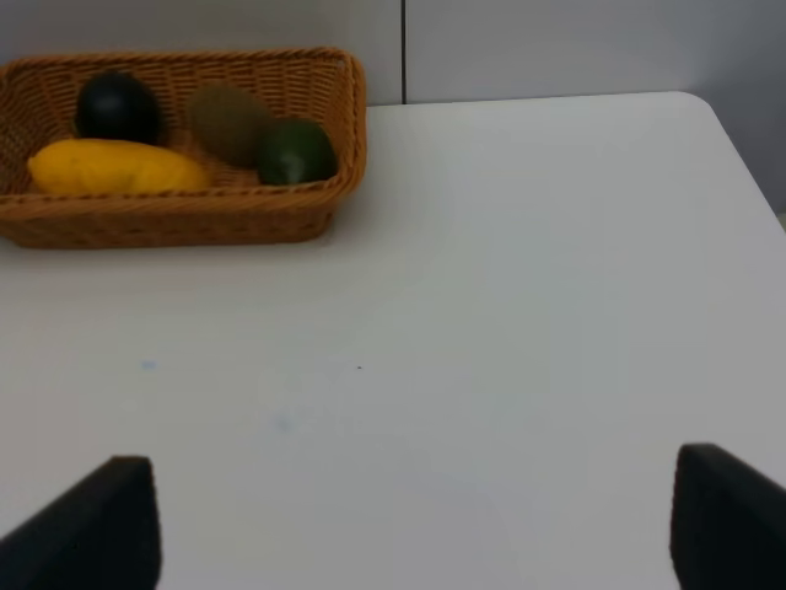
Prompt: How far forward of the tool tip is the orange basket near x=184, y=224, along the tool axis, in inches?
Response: 14.5

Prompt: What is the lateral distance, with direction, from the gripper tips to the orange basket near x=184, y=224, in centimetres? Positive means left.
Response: 13.9

